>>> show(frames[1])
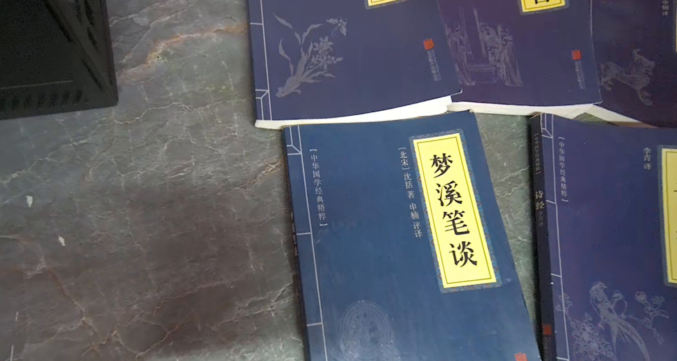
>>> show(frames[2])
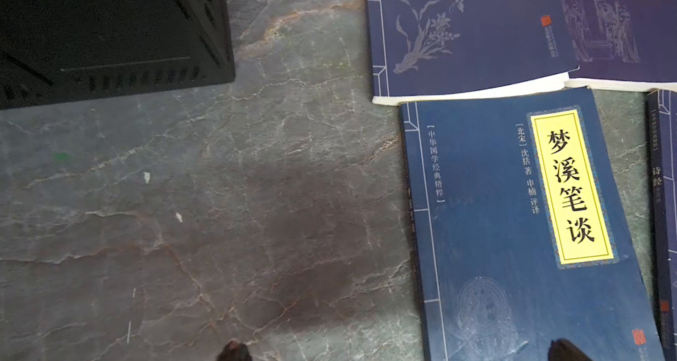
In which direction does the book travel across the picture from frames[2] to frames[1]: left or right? Left
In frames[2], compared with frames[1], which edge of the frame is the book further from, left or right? Left
